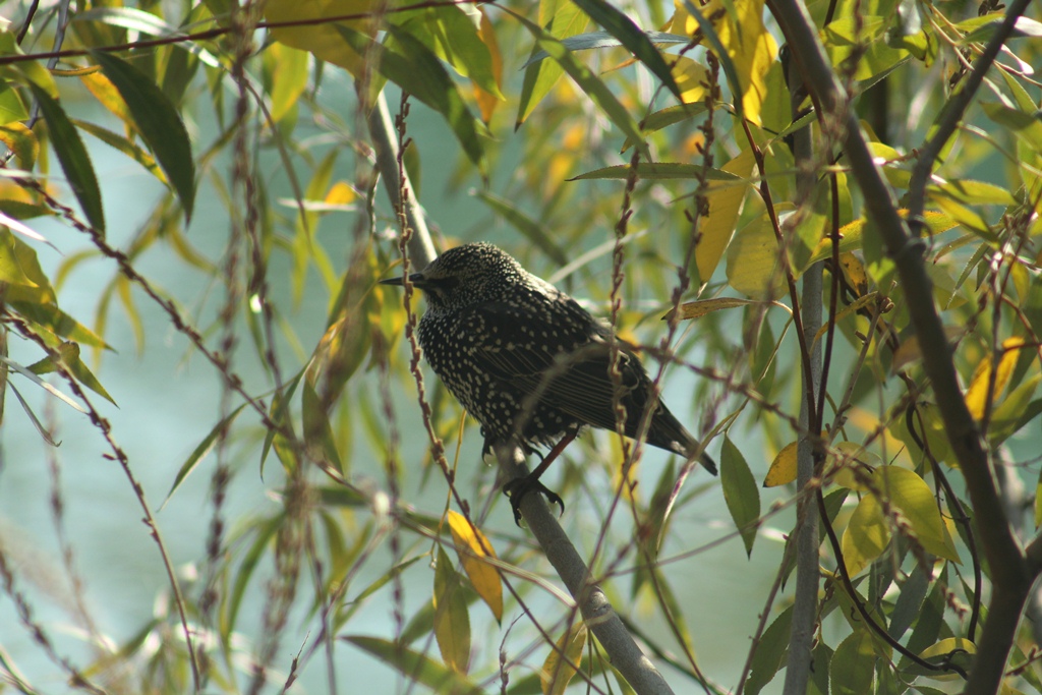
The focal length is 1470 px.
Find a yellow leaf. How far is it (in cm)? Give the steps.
Location: (721, 216)
Edge pixels: (699, 279), (745, 150)
Apparent span = √((745 − 699)² + (279 − 150)²) = 137 px
Real span ≈ 5.7 cm
Depth = focal length × real span / apparent span = 1470 × 5.7 / 137 = 61.2 cm
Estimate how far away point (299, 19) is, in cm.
57.4
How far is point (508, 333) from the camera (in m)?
0.89
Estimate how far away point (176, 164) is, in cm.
57.1
